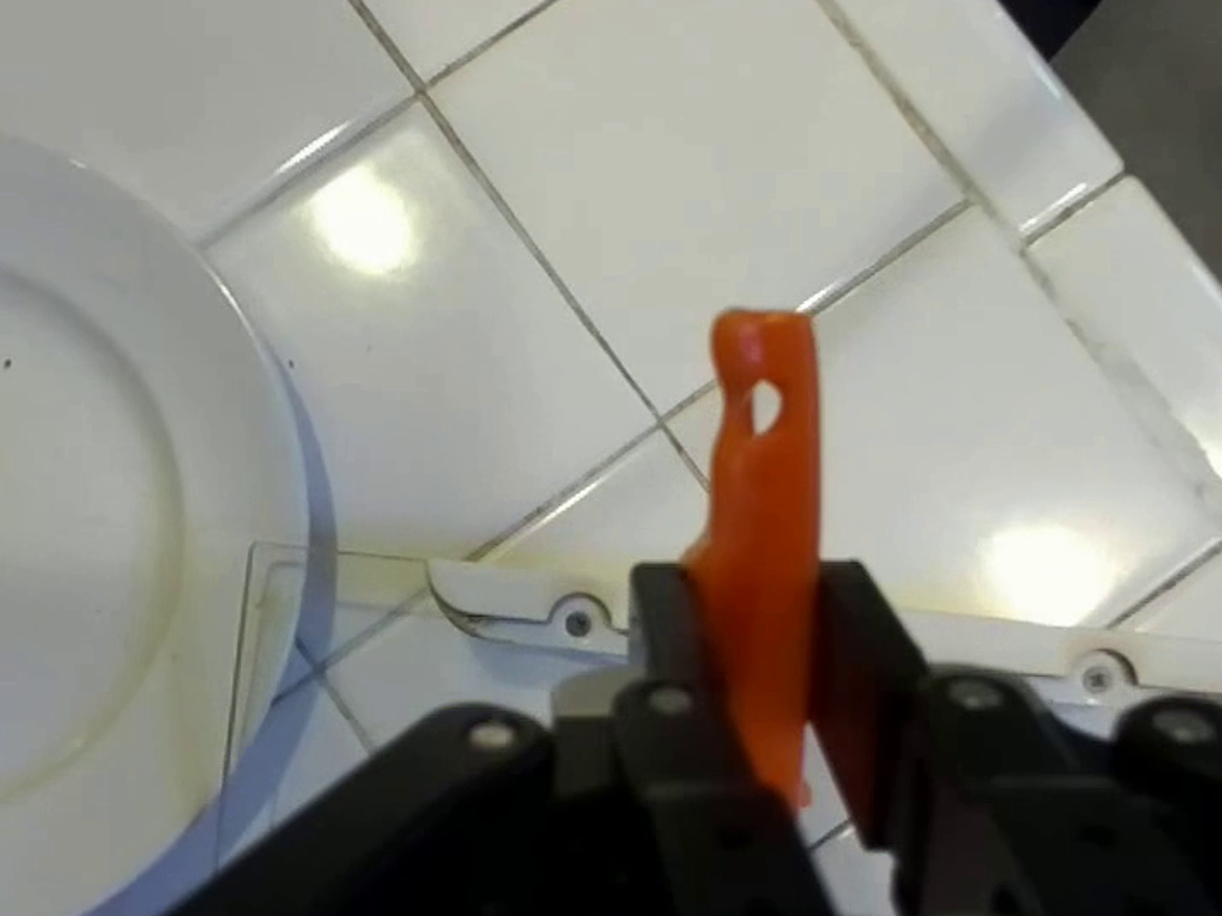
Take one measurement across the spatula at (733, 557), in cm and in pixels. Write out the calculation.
Physical span ≈ 1.7 cm
Opposite edges: (686, 555), (819, 562)
Apparent span = √((819 - 686)² + (562 - 555)²) = 133 px
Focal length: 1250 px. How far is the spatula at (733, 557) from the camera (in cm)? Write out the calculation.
Distance = focal length × physical span / apparent span = 1250 × 1.7 / 133 = 16.0 cm
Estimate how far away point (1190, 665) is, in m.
0.288
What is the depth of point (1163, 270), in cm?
33.3
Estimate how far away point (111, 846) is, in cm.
30.8
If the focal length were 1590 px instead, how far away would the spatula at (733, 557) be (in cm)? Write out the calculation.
Distance = focal length × physical span / apparent span = 1590 × 1.7 / 133 = 20.3 cm
